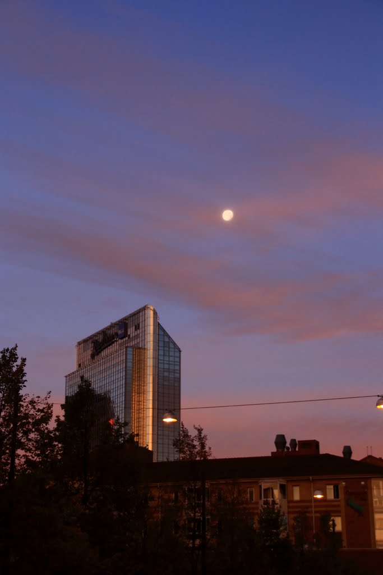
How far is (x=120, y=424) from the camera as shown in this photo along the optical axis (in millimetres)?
46062

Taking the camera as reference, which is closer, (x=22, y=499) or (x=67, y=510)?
(x=22, y=499)

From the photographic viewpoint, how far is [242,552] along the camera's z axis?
169ft

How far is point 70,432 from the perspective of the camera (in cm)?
4134

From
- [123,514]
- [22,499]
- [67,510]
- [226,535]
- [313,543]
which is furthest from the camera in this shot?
[313,543]

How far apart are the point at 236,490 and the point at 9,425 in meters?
33.7

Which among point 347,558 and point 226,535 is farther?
point 347,558

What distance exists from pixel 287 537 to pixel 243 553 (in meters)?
9.07

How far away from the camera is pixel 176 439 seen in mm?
48344

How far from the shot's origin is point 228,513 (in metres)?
51.9

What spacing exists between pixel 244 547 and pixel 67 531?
79.0ft

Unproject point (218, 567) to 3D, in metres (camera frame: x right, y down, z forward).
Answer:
(1.53, 15.64, 48.31)

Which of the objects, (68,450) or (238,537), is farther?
(238,537)

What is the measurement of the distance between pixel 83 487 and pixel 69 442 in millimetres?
2169

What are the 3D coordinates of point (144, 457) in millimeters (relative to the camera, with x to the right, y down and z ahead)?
(-2467, 8883, 45312)

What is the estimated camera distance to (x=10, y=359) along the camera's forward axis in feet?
103

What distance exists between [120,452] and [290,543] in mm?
21165

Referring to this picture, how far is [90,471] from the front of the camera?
4128cm

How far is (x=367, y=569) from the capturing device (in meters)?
78.1

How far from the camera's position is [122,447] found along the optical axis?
144ft

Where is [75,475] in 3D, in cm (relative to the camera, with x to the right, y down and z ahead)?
(-543, 882, 4069)

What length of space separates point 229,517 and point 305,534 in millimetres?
26672

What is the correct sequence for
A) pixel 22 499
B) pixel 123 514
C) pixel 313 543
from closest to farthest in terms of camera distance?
pixel 22 499
pixel 123 514
pixel 313 543
